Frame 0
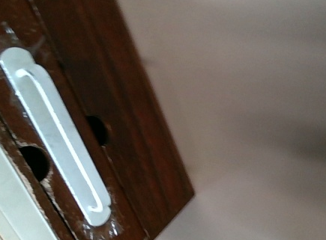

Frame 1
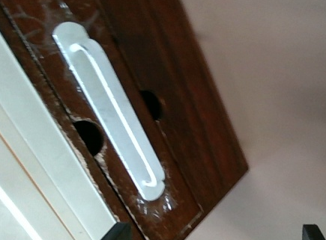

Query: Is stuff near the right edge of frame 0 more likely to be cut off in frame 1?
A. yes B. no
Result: A
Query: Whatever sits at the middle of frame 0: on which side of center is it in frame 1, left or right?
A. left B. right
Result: B
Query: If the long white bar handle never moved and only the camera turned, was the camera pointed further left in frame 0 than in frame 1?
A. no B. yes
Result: A
